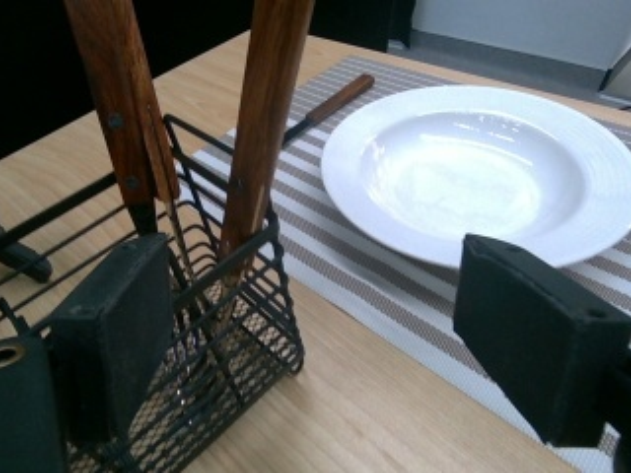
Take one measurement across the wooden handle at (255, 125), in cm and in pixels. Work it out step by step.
Real span ≈ 1.3 cm
Opposite edges: (239, 122), (283, 131)
Apparent span = sqrt((283 - 239)^2 + (131 - 122)^2) = 45 px
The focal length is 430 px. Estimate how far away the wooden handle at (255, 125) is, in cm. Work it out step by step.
Depth = focal length * real span / apparent span = 430 * 1.3 / 45 = 12.4 cm
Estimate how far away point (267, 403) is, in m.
0.24
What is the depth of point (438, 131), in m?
0.37
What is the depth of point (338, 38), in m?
1.54
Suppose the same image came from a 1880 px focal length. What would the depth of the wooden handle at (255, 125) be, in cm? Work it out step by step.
Depth = focal length * real span / apparent span = 1880 * 1.3 / 45 = 54.3 cm
